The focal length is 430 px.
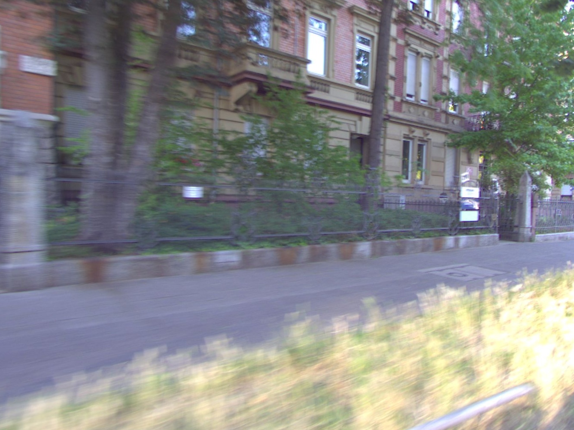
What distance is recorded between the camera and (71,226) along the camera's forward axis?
618cm

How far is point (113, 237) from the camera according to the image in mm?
5900

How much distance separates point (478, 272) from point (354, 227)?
9.03 feet

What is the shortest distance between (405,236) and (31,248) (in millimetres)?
6721

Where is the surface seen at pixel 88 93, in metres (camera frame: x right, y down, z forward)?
(-2.47, -1.46, 5.44)

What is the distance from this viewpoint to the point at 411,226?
9.54 meters

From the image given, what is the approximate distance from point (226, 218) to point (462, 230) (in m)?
6.29

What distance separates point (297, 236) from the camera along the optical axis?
7397mm

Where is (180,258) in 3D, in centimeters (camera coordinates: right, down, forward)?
(-147, 58, 603)

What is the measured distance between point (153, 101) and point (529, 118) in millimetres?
15313

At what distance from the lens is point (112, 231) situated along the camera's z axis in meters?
5.78

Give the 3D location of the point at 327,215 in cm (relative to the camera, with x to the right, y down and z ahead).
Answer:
(92, 1, 954)

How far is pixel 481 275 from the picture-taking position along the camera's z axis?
6.87 m

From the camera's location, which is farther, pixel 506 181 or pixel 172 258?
pixel 506 181

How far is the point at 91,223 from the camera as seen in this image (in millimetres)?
5805

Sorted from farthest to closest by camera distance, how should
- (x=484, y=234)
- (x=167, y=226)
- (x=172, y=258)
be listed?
(x=484, y=234), (x=167, y=226), (x=172, y=258)

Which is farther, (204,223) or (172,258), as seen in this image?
(204,223)

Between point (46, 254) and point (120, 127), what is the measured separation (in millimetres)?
2108

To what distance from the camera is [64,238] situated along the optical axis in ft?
19.3

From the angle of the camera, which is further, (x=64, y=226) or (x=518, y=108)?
(x=518, y=108)

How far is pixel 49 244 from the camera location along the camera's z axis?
18.5 feet

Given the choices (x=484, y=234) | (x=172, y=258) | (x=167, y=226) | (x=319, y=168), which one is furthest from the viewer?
(x=484, y=234)

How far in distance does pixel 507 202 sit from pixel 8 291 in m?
13.8
